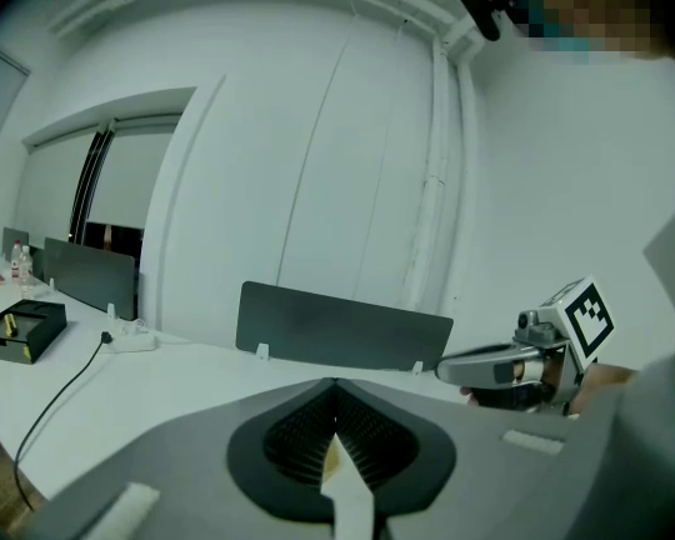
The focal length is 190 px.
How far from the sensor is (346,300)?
1.981 feet

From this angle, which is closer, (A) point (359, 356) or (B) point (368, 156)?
(A) point (359, 356)

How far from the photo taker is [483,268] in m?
0.776

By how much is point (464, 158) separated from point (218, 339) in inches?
56.40

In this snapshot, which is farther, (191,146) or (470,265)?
(470,265)

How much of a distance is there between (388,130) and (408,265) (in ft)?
2.037

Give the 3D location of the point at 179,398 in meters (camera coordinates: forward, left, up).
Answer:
(0.291, 0.358, -0.284)

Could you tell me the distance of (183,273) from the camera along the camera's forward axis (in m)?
0.599

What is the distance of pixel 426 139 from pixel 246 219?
909 mm

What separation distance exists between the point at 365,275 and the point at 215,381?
628mm

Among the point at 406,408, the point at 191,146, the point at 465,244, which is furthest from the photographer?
the point at 465,244

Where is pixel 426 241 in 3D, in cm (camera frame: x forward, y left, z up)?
(69.8, -34.8, 11.3)

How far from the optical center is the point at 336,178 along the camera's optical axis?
2.333ft

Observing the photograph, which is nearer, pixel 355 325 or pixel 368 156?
pixel 355 325

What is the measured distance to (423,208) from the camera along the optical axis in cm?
74.9

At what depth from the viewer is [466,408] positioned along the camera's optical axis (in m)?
0.054

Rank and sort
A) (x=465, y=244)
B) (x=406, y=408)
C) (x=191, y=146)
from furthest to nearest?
(x=465, y=244), (x=191, y=146), (x=406, y=408)

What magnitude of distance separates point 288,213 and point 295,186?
10.6 cm

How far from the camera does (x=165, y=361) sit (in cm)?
38.1

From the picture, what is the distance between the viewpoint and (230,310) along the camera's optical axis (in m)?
0.645

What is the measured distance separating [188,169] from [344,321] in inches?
33.01

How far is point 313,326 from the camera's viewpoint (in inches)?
23.31

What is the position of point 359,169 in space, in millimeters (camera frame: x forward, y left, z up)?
(729, -90, 413)
